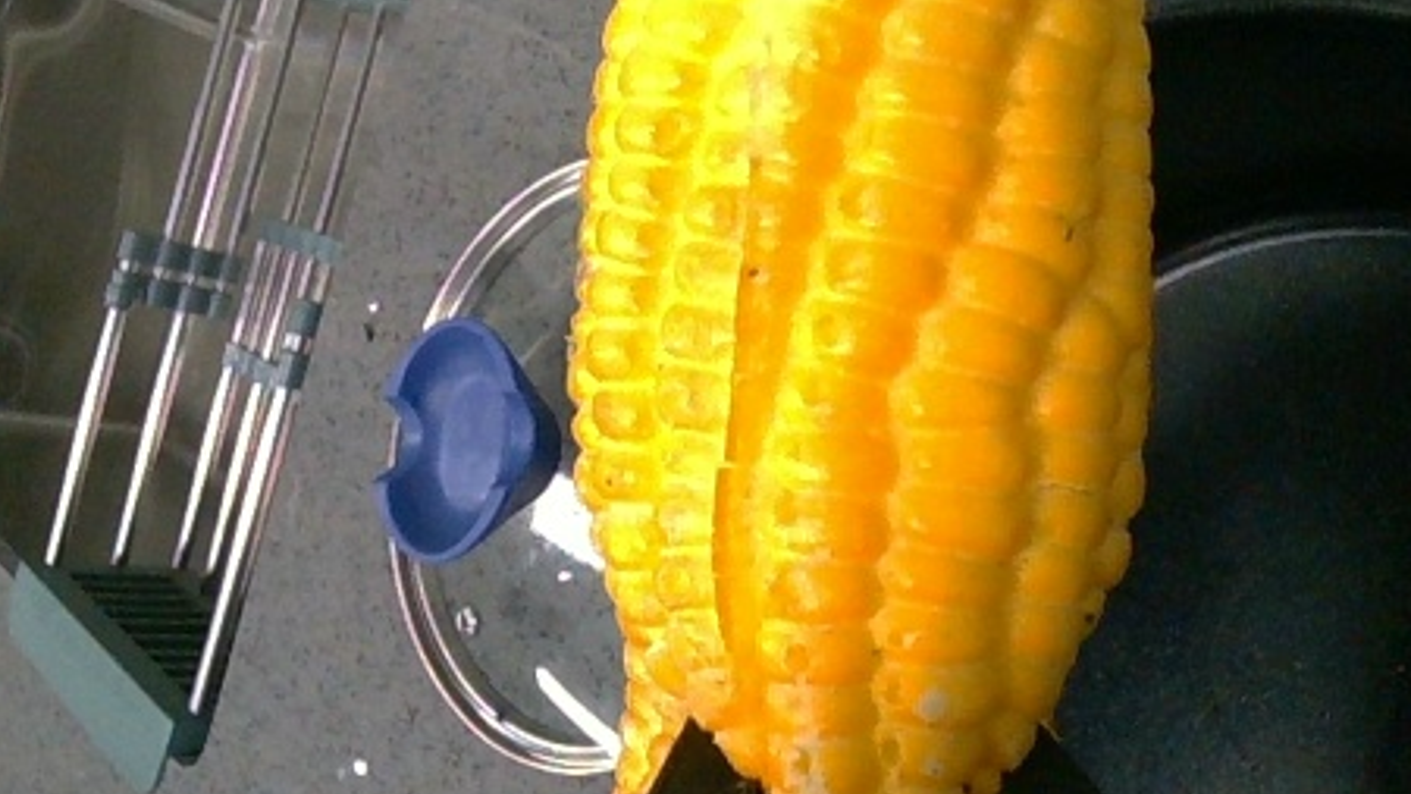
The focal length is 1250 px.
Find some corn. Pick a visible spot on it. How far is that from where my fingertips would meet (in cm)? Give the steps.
Where the fingertips would meet: at (811, 688), depth ~ 10.0 cm
Corn: at (860, 331), depth ~ 7.8 cm
Forward = object depth - fingertip depth = 7.8 - 10.0 = -2.2 cm
Right of the fingertips ~ 0.1 cm
Down from the fingertips ~ -2.7 cm
Distance = sqrt(forward**2 + right**2 + down**2) = sqrt((-2.2)**2 + 0.1**2 + (-2.7)**2) = 3.5 cm
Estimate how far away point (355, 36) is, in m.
0.491
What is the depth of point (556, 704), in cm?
34.5
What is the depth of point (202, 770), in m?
0.477
